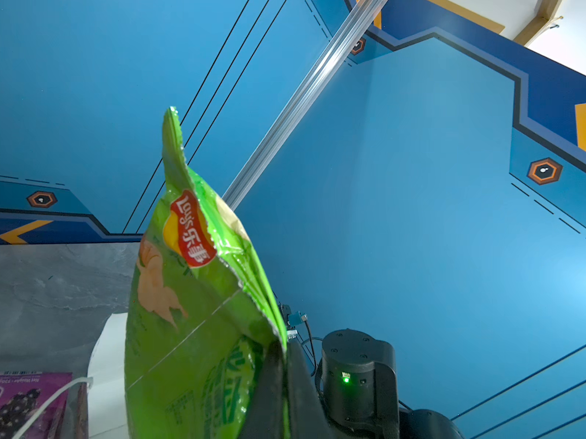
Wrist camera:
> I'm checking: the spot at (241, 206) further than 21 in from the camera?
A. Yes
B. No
A
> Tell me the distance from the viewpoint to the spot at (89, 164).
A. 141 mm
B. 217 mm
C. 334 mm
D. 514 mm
D
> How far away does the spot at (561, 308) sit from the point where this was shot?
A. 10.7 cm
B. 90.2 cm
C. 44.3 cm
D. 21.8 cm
C
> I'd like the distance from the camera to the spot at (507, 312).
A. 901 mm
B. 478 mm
B
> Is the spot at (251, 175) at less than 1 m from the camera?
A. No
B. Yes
B
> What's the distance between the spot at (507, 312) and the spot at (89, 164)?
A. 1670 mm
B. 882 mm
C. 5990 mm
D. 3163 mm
B
